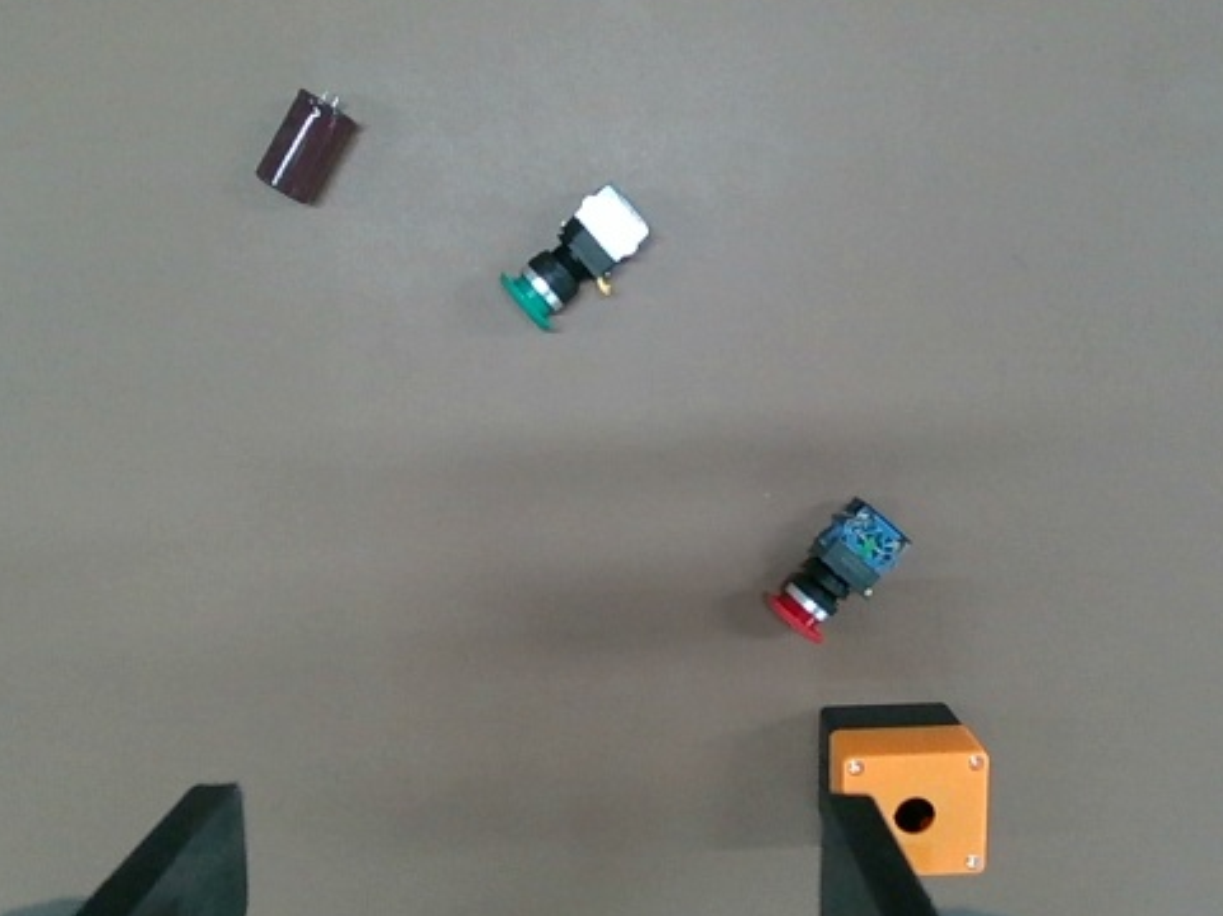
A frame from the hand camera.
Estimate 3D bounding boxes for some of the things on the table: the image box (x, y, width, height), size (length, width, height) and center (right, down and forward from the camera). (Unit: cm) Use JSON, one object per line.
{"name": "brown cylindrical capacitor", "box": [257, 89, 102, 115], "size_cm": [5.2, 3.1, 2.5], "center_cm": [-15.7, -16.1, 51.0]}

